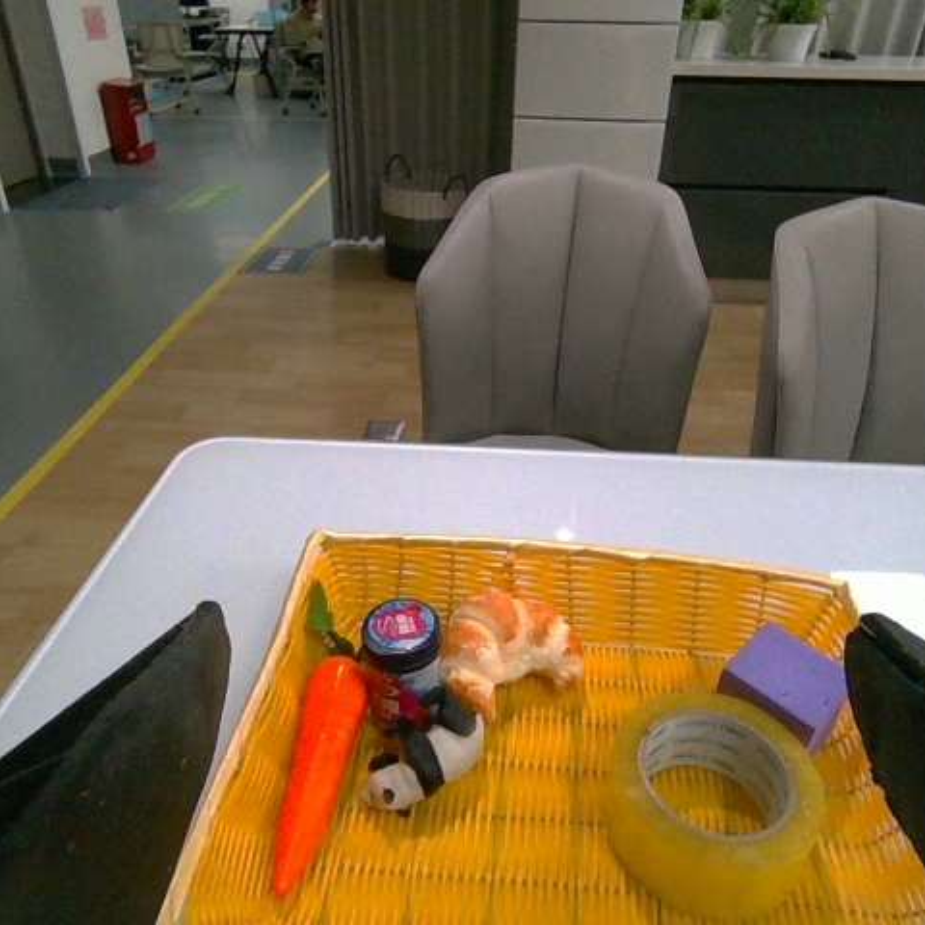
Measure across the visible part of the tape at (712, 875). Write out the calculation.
True size ≈ 10.6 cm
Edge pixels: (608, 786), (822, 825)
Size in pixels = √((822 - 608)² + (825 - 786)²) = 218 px
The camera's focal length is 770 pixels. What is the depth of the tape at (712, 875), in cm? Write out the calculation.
Depth = focal length · true size / size in pixels = 770 · 10.6 / 218 = 37.4 cm
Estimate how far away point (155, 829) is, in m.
0.08
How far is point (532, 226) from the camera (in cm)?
102.0
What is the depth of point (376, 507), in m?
0.73
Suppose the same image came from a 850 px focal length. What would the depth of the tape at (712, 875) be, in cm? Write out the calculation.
Depth = focal length · true size / size in pixels = 850 · 10.6 / 218 = 41.3 cm
